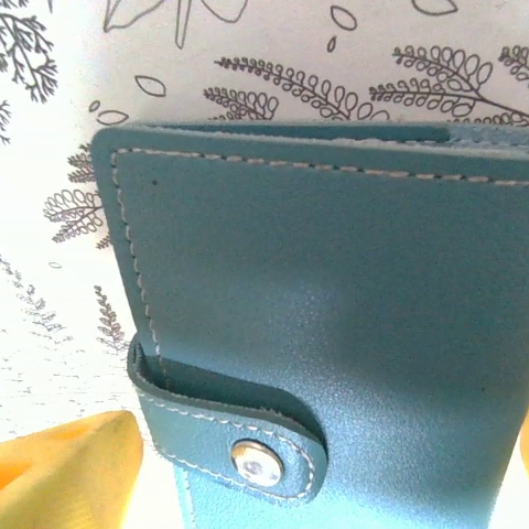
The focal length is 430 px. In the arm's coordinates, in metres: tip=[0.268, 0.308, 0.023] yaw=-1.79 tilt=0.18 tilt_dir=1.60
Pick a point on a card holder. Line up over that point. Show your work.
Card holder: at (344, 285)
Spot straight below the gripper: (331, 428)
Offset right in the image ≈ 0.004 m
Offset up in the image ≈ 0.044 m
Image right, in the arm's axes = (cos(yaw), sin(yaw)) = (cos(-1.79), sin(-1.79)) = (-0.217, -0.976)
Image up, in the arm's axes = (-sin(yaw), cos(yaw)) = (0.976, -0.217)
Move = offset right × image right + offset up × image up = 0.004 × (-0.217, -0.976) + 0.044 × (0.976, -0.217) = (0.042, -0.013) m
New position = tip + move = (0.268, 0.308) + (0.042, -0.013) = (0.310, 0.295) m
Distance to move = √(0.042² + (-0.013)²) = 0.044 m
Already lined up (within 0.02 m)? 0.044 ≥ 0.02, so no
